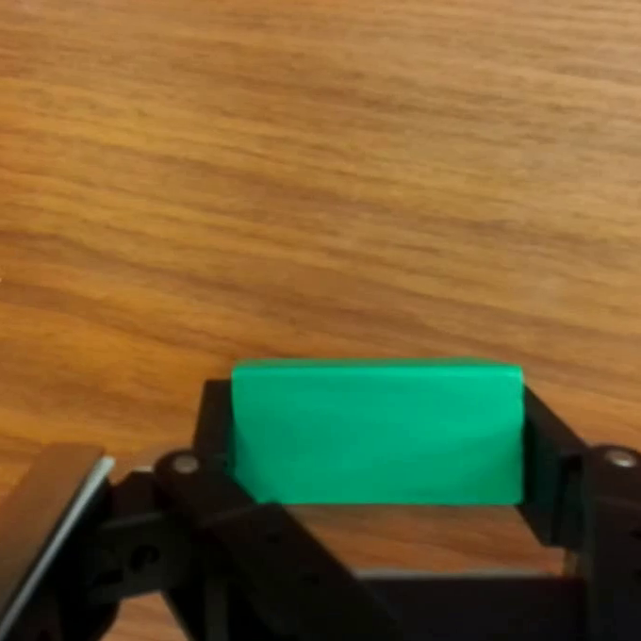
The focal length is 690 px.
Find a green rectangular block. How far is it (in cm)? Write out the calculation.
Pixel: (373, 423)
Opposite edges: (377, 504), (378, 359)
Size in pixels = sqrt((378 - 377)^2 + (504 - 359)^2) = 145 px
Actual size ≈ 3.2 cm
Distance = focal length * actual size / size in pixels = 690 * 3.2 / 145 = 15.2 cm
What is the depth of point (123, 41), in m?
0.185
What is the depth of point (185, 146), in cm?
18.4
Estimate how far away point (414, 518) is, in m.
0.180
